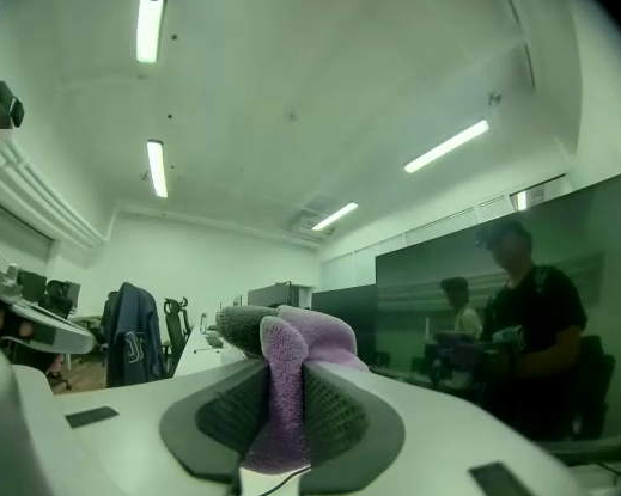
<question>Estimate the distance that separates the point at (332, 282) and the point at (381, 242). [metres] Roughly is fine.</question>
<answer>Roughly 1.7 m</answer>
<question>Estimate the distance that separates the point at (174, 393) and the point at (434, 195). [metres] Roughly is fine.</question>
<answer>Roughly 3.5 m</answer>
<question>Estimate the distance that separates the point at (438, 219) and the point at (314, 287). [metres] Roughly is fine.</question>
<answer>Roughly 3.4 m</answer>
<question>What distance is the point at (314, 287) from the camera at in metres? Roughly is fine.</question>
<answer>Roughly 5.0 m</answer>
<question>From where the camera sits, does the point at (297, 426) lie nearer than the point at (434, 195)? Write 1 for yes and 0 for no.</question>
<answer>1</answer>
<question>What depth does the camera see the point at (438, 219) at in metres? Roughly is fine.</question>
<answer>Roughly 2.7 m</answer>
